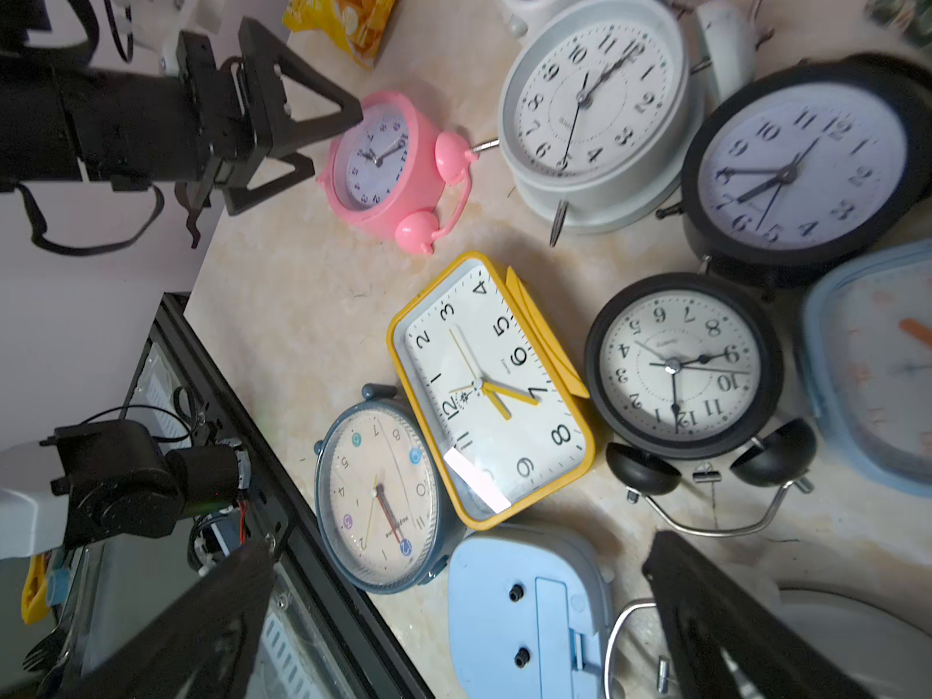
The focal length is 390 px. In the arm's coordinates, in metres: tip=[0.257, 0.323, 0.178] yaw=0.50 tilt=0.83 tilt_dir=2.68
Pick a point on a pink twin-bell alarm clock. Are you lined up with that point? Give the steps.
Pink twin-bell alarm clock: pixel (395, 161)
Spot straight below the gripper: (611, 476)
Gap right in the picture ≈ -0.145 m
Gap up in the picture ≈ 0.219 m
Picture right, in the arm's axes = (cos(yaw), sin(yaw)) = (cos(0.50), sin(0.50)) = (0.878, 0.479)
Picture up, in the arm's axes = (-sin(yaw), cos(yaw)) = (-0.479, 0.878)
Move = gap right · picture right + gap up · picture up = -0.145 · (0.878, 0.479) + 0.219 · (-0.479, 0.878) = (-0.232, 0.123) m
Goal = tip + move = (0.257, 0.323) + (-0.232, 0.123) = (0.025, 0.446) m
Length of the move = √((-0.232)² + 0.123²) = 0.263 m
Lined up (within 0.02 m)? 0.263 ≥ 0.02, so no
